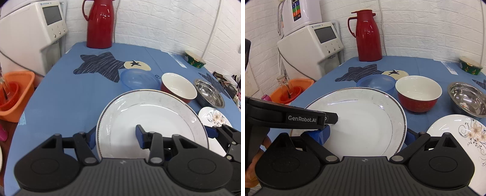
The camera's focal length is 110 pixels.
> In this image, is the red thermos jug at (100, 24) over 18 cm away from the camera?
Yes.
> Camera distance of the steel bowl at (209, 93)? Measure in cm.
33.0
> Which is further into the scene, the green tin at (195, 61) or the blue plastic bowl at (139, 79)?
green tin
